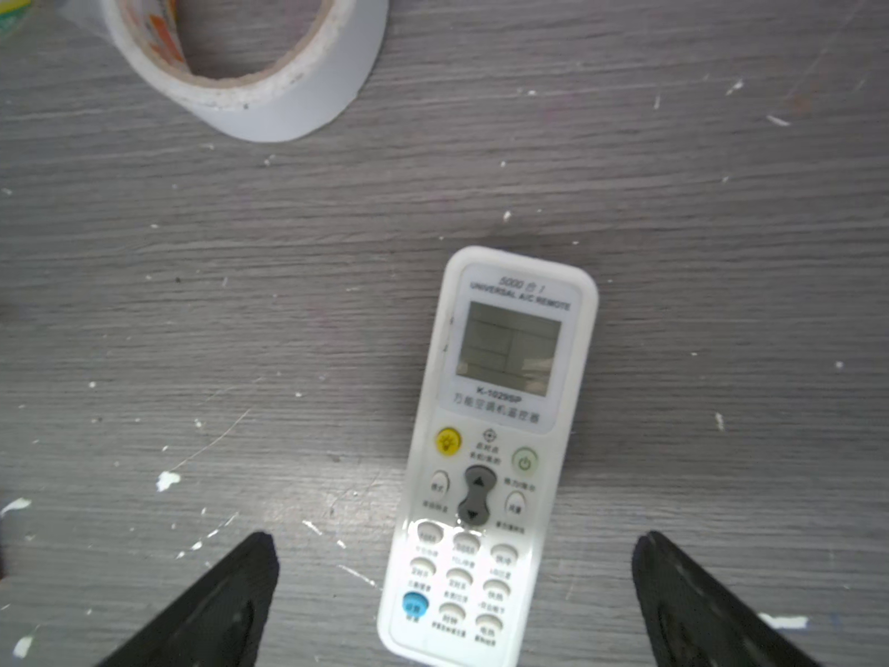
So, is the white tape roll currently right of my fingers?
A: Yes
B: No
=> B: No
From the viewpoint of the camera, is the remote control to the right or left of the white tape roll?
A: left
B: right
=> B: right
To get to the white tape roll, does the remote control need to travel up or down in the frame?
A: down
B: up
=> B: up
